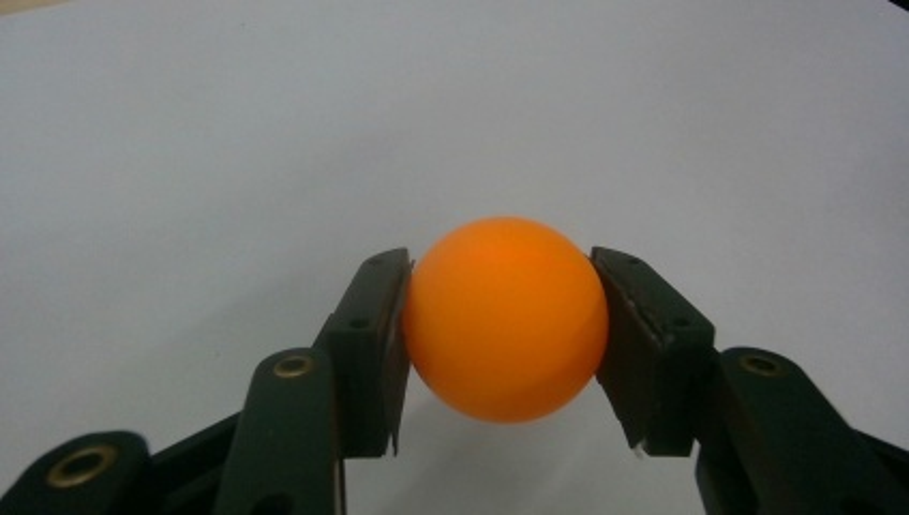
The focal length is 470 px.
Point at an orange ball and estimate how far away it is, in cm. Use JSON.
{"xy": [507, 316], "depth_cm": 6.9}
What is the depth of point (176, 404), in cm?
13.7
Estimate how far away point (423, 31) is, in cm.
24.4
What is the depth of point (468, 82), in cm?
22.8
